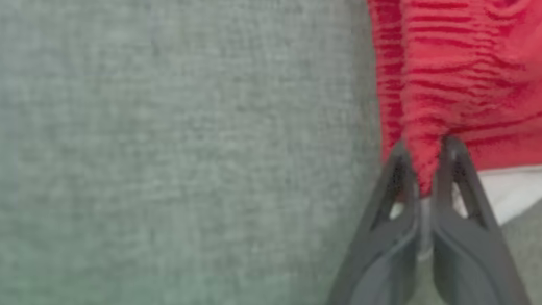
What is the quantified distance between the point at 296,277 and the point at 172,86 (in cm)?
4.0

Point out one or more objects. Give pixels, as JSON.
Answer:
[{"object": "gathered waistband", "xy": [418, 3]}]

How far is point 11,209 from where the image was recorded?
8.8 cm

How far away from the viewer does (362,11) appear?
111mm

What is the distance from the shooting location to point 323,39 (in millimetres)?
107

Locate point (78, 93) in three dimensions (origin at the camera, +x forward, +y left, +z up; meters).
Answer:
(0.094, 0.030, 0.010)

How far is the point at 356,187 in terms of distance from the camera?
98 millimetres

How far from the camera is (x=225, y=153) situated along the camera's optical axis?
9.5cm

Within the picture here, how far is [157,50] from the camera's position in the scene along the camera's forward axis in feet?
0.32

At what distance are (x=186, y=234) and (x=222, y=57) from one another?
0.03 meters

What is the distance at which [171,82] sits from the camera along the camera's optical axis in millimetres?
97

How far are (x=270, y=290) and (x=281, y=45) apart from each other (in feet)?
0.15

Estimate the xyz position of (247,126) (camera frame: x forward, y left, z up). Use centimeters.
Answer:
(9.7, 0.4, 0.5)

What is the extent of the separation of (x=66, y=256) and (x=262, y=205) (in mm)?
30

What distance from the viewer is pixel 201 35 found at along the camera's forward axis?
101 millimetres
